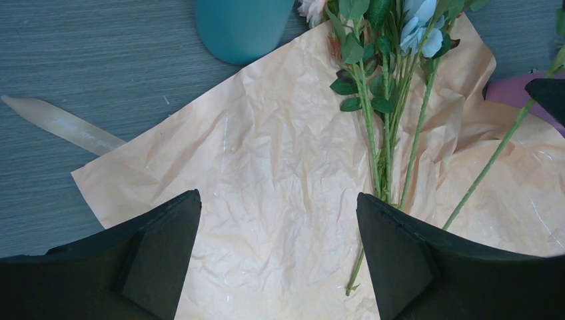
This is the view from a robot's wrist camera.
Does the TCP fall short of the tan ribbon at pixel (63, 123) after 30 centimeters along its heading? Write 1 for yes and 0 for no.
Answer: 0
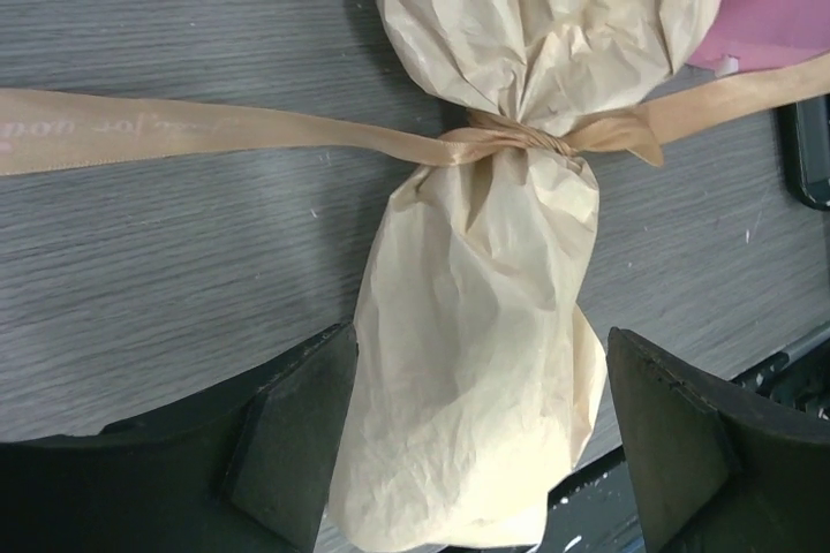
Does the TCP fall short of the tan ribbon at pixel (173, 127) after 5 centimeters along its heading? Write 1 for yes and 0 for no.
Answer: 1
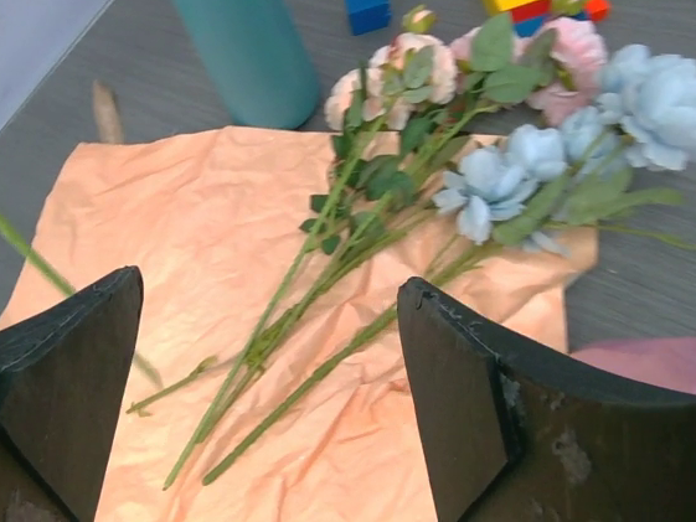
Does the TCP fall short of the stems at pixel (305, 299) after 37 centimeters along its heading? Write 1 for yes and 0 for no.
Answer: 0
